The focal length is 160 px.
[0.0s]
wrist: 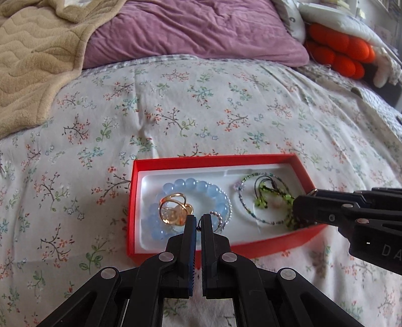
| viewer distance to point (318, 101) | 35.8 centimetres |
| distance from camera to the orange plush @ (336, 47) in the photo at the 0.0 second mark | 51.4 centimetres |
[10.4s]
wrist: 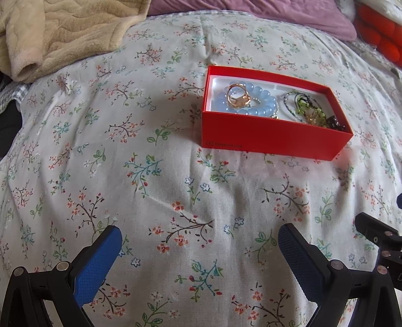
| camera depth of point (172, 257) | 15.3 centimetres |
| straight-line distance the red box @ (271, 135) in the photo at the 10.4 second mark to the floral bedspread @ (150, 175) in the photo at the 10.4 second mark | 13.7 centimetres |
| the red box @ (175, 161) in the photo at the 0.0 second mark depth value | 17.8 centimetres |
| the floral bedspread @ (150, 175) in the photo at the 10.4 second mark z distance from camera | 19.4 centimetres |
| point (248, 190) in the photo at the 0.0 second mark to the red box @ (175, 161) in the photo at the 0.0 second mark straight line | 7.8 centimetres |
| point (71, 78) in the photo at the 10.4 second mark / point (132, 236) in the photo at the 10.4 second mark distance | 40.7 centimetres |
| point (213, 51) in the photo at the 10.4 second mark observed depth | 30.5 centimetres |
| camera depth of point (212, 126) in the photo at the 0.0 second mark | 29.2 centimetres |
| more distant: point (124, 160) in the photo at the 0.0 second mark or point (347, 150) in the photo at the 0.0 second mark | point (347, 150) in the photo at the 0.0 second mark |
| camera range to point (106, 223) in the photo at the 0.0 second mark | 17.4 centimetres |
